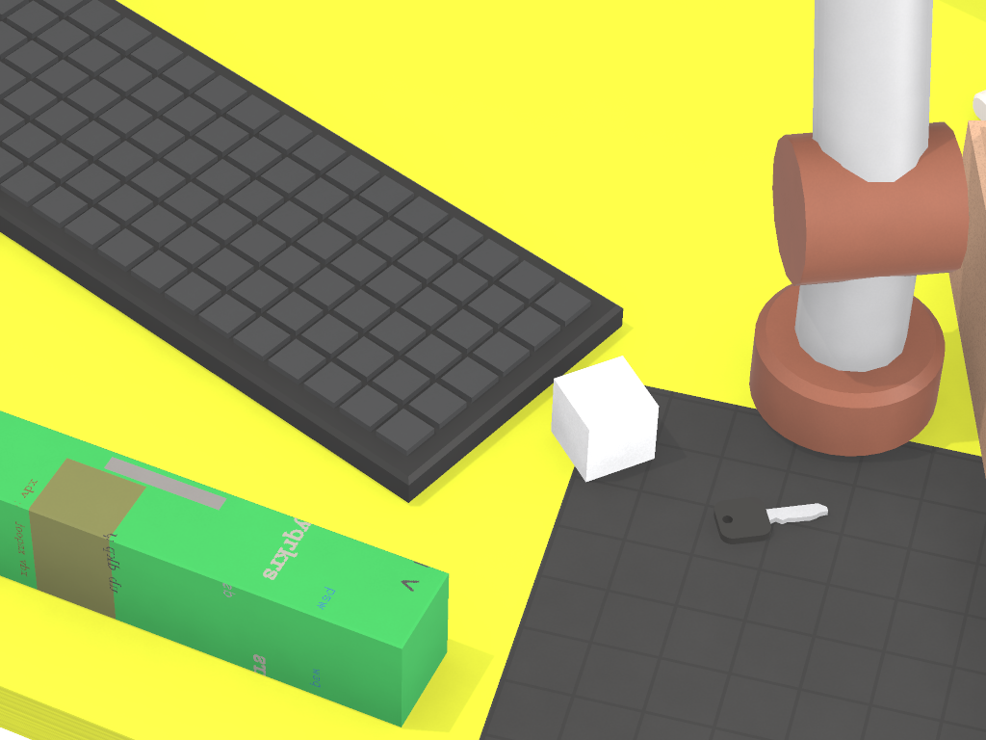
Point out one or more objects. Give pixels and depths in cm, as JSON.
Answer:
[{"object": "key", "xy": [758, 518], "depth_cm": 129.6}, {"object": "cube", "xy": [604, 418], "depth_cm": 129.5}]

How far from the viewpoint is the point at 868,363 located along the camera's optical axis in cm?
130.6

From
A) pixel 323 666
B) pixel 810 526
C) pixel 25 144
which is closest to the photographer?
pixel 323 666

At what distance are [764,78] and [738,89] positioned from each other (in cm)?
1.4

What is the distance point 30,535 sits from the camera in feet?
4.085

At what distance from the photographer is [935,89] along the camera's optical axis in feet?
4.861

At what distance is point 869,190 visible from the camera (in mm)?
1247

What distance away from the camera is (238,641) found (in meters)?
1.233

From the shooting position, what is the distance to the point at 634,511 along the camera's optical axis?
4.273 feet

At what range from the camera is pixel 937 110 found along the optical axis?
1.472 meters

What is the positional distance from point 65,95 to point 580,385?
11.13 inches

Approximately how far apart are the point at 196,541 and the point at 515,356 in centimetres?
17.4

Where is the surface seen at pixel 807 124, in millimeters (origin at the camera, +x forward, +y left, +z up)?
(1463, -136, 106)

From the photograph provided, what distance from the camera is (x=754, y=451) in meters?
1.326

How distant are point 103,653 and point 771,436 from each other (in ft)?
0.913

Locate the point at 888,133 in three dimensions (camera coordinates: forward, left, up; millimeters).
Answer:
(1240, -145, 87)

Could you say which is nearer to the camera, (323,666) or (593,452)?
(323,666)

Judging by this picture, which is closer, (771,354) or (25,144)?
(771,354)
